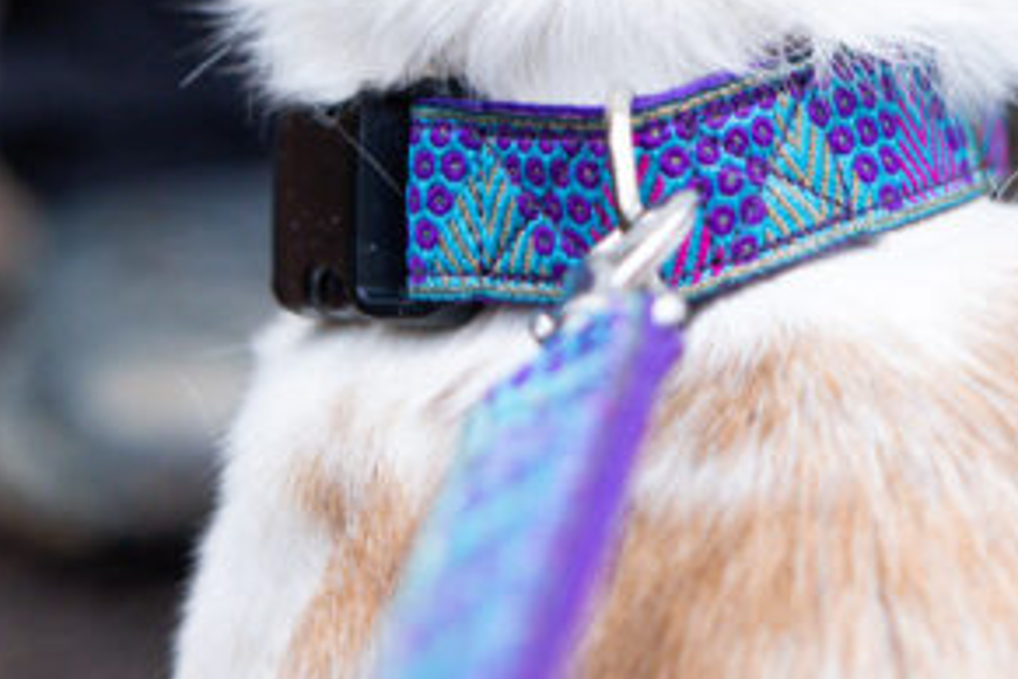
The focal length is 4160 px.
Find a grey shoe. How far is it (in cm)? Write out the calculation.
Pixel: (113, 362)
Edge pixels: (19, 533), (222, 169)
Apparent span = √((222 − 19)² + (533 − 169)²) = 417 px
Physical span ≈ 11.0 cm
Distance from the camera = focal length × physical span / apparent span = 4160 × 11.0 / 417 = 109.7 cm
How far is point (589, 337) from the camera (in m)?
0.602
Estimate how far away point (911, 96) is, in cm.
65.6
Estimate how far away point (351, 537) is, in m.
0.650
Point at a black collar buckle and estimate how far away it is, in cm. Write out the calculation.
Pixel: (348, 215)
Edge pixels: (337, 110), (369, 320)
Apparent span = √((369 − 337)² + (320 − 110)²) = 212 px
Physical span ≈ 3.4 cm
Distance from the camera = focal length × physical span / apparent span = 4160 × 3.4 / 212 = 66.7 cm
